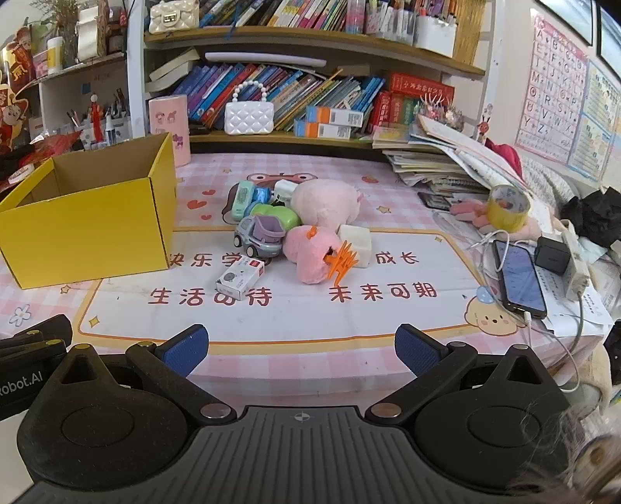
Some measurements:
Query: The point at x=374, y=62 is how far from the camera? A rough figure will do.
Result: It's roughly 70 cm from the lens.
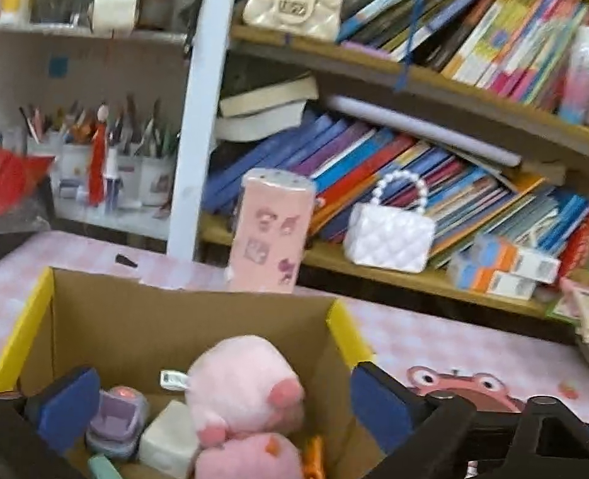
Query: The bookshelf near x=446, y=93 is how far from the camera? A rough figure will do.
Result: It's roughly 64 cm from the lens.
